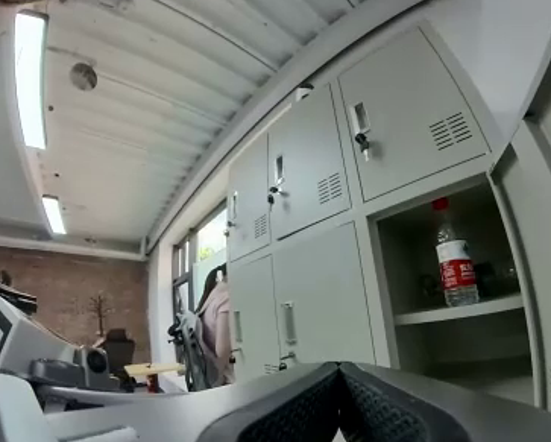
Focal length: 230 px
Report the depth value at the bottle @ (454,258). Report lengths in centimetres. About 32.6cm.
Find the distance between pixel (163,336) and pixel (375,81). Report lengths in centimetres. The distance is about 370.7cm.
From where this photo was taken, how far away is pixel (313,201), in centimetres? Its depth is about 56.3cm.
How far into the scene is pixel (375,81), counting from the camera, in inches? Roughly 19.3in.
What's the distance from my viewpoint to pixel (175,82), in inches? Somewhere near 61.9in.
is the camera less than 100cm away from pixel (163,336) nope
